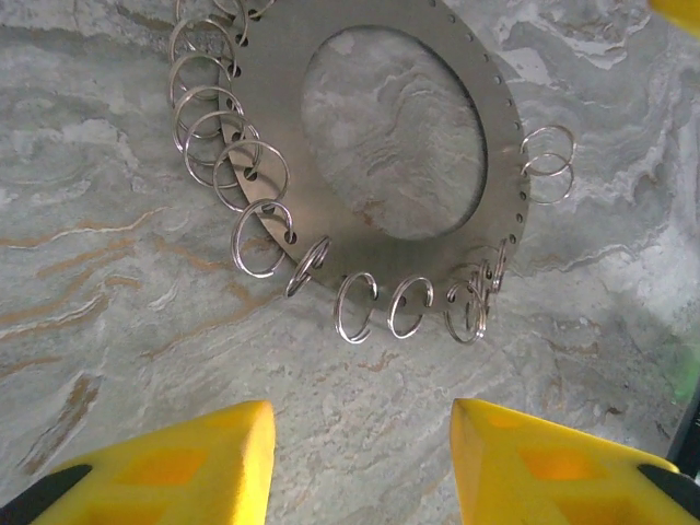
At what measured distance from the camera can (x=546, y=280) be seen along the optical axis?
194mm

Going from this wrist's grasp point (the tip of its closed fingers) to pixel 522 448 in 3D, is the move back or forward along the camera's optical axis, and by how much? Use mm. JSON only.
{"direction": "back", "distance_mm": 24}

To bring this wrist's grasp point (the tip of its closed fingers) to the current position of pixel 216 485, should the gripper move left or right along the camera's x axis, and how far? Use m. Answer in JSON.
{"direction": "left", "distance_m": 0.021}

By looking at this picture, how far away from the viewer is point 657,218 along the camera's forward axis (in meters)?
0.253

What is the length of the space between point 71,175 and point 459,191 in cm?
13.5

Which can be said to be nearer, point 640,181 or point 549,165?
point 549,165

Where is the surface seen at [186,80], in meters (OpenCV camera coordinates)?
(-0.051, -0.056, 0.129)

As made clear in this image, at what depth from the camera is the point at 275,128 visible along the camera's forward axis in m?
0.139

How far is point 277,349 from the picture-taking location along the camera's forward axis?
0.129m

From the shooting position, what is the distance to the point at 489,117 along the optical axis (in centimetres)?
19.0

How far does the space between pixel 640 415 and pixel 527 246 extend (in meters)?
0.108

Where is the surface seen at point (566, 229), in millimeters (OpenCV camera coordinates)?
(102, -17, 208)

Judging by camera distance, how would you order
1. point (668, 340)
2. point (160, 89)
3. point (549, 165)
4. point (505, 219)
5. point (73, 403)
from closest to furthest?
point (73, 403) → point (160, 89) → point (505, 219) → point (549, 165) → point (668, 340)

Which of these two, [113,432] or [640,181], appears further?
[640,181]

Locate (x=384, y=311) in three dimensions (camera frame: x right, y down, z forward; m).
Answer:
(0.010, 0.017, 0.150)

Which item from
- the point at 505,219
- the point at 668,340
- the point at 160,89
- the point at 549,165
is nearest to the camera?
the point at 160,89

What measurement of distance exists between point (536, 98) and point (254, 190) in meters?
0.158

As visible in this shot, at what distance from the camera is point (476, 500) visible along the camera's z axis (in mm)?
75

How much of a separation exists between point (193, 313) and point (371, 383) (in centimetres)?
6.1

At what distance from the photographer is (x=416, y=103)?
173mm

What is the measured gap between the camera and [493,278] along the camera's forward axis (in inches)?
6.99

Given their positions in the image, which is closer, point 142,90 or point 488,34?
point 142,90

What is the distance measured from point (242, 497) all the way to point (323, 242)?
0.084 meters

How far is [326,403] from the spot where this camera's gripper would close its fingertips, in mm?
43

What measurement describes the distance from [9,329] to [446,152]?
0.507ft

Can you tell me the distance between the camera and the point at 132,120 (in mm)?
120

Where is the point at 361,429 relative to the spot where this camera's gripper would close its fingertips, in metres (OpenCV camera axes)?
(0.001, 0.019, 0.045)
